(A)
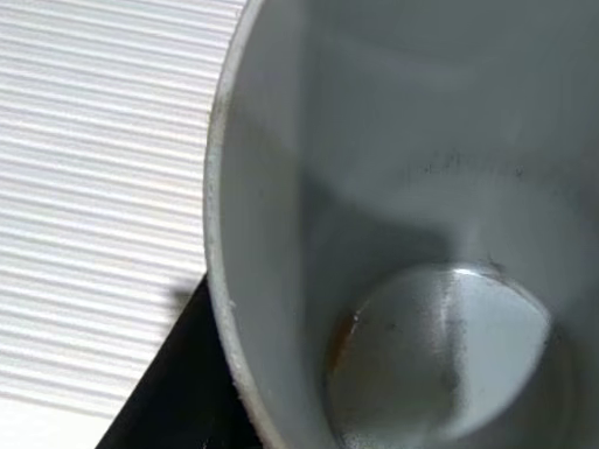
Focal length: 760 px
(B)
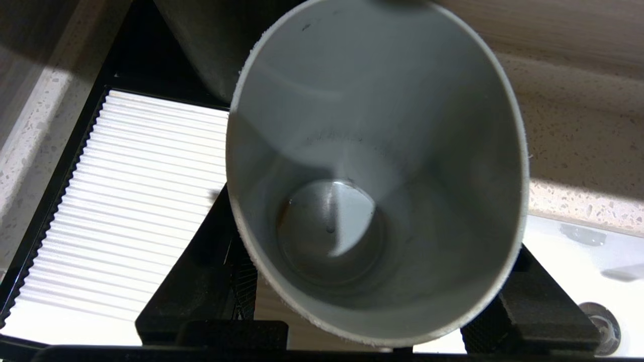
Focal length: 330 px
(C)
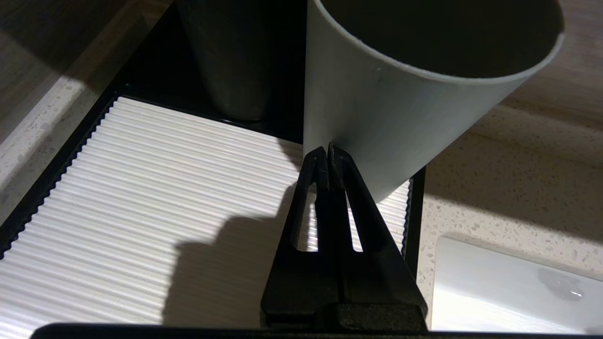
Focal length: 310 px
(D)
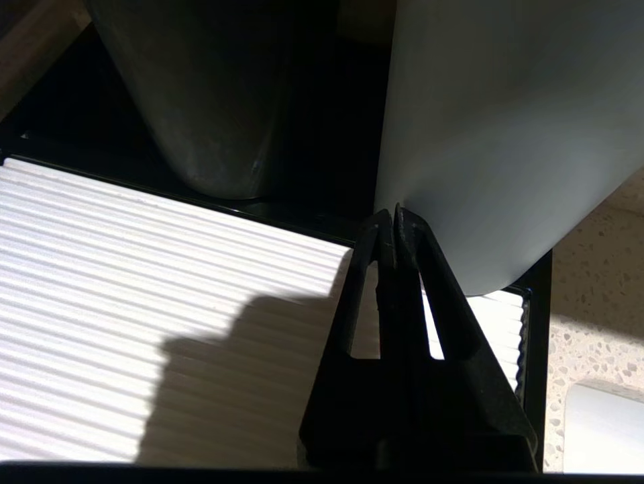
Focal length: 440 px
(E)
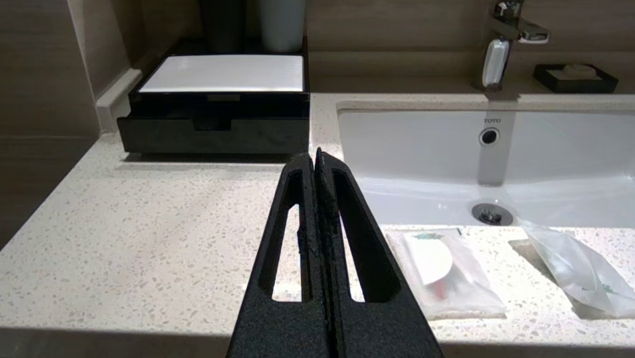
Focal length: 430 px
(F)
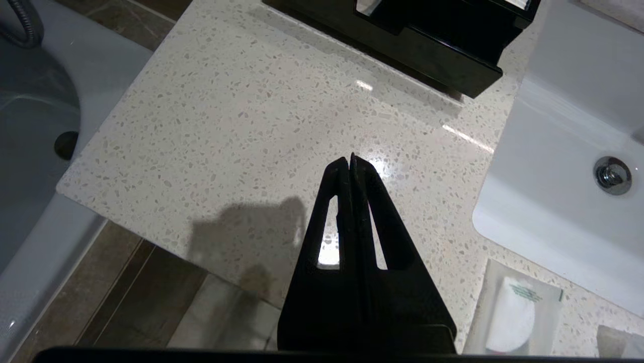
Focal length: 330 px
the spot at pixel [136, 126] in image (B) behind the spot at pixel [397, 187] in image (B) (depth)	8.9 cm
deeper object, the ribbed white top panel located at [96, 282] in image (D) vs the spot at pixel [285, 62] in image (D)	the ribbed white top panel located at [96, 282] in image (D)
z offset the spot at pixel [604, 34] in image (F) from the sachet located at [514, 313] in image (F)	11.2 cm
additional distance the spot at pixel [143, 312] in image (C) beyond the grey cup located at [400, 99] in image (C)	5.1 cm
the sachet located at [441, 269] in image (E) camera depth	34.8 cm
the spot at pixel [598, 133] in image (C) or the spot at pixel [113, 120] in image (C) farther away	the spot at pixel [598, 133] in image (C)
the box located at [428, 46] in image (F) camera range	25.9 cm
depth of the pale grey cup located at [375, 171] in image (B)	11.0 cm
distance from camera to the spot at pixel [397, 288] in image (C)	7.4 cm
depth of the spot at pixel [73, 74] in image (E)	49.8 cm
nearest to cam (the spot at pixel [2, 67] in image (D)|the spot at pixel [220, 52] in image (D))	the spot at pixel [220, 52] in image (D)
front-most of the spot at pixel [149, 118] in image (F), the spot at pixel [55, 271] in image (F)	the spot at pixel [149, 118] in image (F)
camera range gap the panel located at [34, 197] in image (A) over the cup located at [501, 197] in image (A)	6.9 cm
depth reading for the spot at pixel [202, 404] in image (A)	8.9 cm
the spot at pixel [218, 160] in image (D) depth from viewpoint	14.1 cm
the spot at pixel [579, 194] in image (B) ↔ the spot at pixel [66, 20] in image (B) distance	41.7 cm
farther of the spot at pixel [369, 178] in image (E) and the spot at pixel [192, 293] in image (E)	the spot at pixel [369, 178] in image (E)
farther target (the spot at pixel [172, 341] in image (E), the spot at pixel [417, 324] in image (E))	the spot at pixel [172, 341] in image (E)
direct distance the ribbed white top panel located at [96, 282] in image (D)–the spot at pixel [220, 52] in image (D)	8.4 cm
